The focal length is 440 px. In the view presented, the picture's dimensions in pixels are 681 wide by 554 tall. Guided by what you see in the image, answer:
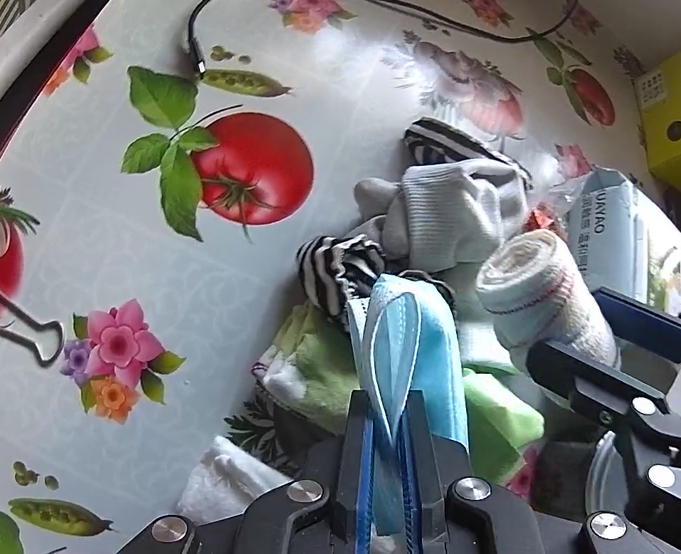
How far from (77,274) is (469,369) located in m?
0.20

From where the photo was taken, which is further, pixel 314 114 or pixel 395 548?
pixel 314 114

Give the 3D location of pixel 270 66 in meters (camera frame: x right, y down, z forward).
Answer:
(-0.045, -0.128, 0.245)

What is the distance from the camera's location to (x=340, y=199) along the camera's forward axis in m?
0.24

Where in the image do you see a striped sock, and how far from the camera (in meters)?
(341, 262), 0.183 meters

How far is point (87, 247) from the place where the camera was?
0.627ft

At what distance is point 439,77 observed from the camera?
0.948ft

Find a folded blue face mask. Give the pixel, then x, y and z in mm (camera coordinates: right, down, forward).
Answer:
(421,334), at (25, 18, 132)

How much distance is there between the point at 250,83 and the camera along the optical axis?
9.38 inches

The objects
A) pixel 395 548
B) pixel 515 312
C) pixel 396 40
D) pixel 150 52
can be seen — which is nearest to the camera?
pixel 515 312

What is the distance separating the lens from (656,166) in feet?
1.20

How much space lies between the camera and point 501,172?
220 mm

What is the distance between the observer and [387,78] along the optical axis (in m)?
0.27

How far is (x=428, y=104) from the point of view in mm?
278

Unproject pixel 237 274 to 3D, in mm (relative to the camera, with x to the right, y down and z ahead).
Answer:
(-51, -1, 214)

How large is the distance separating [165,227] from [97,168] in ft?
0.17

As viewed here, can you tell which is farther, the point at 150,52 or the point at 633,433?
the point at 150,52

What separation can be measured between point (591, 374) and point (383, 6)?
296 millimetres

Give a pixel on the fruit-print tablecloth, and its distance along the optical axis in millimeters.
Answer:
[99, 213], 196 millimeters

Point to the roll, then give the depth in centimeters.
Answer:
[542, 285], 14.1 centimeters

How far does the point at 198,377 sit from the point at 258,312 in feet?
0.14
